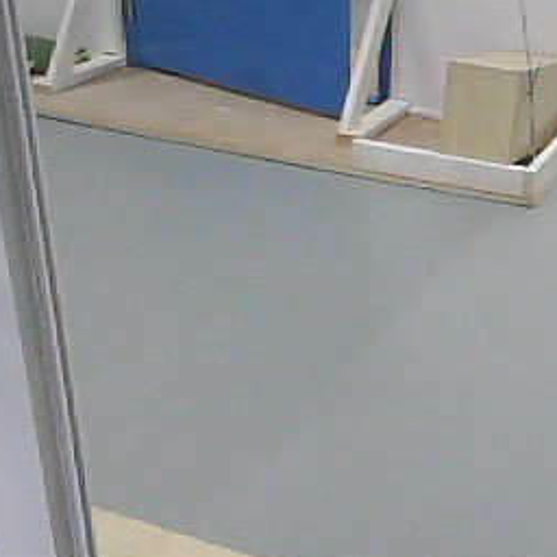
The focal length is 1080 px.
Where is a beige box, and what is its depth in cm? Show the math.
Pixel: (494, 125)
Edges: (506, 53), (506, 162)
Apparent size = 162 − 53 = 109 px
Real size ≈ 28.9 cm
Depth = focal length × real size / apparent size = 1080 × 28.9 / 109 = 286.3 cm
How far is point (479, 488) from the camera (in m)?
1.73
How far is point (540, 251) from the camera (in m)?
2.54
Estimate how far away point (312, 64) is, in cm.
330.3
